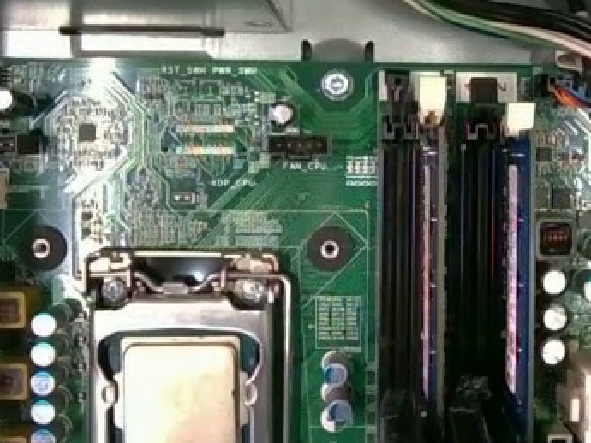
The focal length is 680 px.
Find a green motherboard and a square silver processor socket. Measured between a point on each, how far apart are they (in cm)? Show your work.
Green motherboard: at (77, 236), depth ≈ 17.6 cm
Square silver processor socket: at (177, 409), depth ≈ 17.2 cm
Difference in the image plane ≈ 5.1 cm
Depth difference = 17.6 − 17.2 = 0.4 cm
Distance = √(difference in the image plane² + depth difference²) = √(5.1² + 0.4²) = 5.1 cm
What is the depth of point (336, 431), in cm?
17.9
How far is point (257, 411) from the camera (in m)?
0.174
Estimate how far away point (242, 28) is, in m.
0.180
